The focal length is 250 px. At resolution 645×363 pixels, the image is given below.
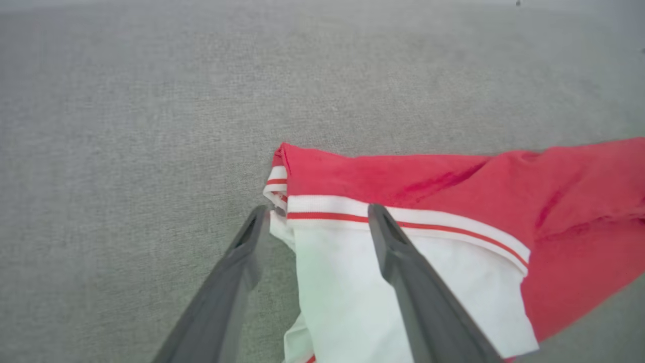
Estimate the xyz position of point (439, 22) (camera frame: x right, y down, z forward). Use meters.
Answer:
(0.135, -0.175, 0.283)

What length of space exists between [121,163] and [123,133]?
0.078 feet

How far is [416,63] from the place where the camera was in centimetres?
24.1

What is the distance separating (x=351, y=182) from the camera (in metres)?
0.161

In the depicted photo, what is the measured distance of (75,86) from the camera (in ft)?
0.605

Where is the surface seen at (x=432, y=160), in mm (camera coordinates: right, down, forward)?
(80, -10, 182)

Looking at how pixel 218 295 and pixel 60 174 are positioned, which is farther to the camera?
pixel 60 174

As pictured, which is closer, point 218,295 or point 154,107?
point 218,295

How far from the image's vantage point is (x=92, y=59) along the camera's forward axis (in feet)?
0.645

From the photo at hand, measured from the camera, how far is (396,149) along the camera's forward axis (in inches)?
7.74

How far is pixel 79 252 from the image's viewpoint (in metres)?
0.143

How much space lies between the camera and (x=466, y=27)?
28.6 centimetres

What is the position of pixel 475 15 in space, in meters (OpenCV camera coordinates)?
(0.194, -0.199, 0.305)

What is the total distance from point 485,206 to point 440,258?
4.8 cm

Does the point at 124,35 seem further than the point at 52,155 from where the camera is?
Yes

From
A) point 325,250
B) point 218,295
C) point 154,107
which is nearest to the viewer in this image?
point 218,295

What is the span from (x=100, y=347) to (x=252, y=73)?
0.680 feet

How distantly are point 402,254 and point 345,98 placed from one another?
6.38 inches

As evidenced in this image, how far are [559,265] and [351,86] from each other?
0.694ft

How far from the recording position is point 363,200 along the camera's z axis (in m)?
0.155

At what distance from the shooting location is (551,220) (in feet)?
0.565

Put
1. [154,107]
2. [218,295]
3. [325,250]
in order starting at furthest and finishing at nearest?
[154,107]
[325,250]
[218,295]

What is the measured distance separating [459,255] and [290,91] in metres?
0.172
